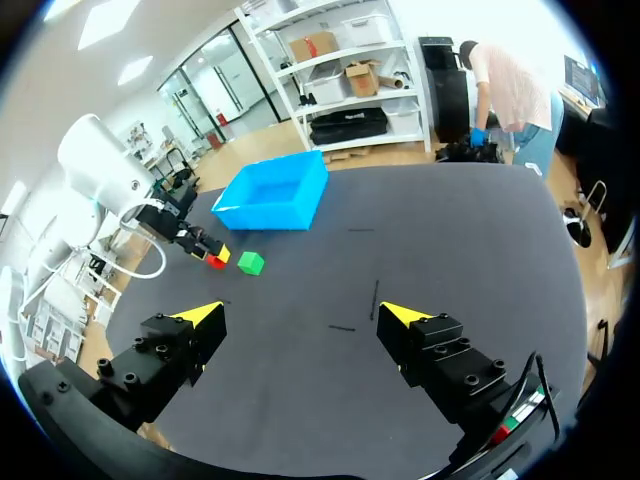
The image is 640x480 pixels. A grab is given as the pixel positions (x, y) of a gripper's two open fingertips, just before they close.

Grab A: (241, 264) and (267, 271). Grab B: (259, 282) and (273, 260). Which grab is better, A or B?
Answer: A

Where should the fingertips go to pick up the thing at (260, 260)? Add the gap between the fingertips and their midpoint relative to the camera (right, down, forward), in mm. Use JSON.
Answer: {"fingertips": [[243, 278], [263, 253]], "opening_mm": 59, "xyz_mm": [-101, 60, 375]}

